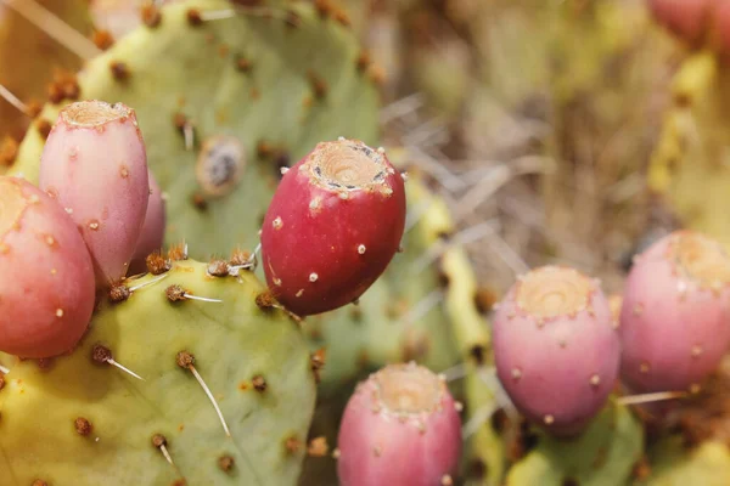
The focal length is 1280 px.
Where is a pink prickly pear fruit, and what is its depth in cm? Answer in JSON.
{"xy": [100, 181], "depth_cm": 43.2}
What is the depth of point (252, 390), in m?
0.47
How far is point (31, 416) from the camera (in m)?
0.43
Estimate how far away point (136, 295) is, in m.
0.44
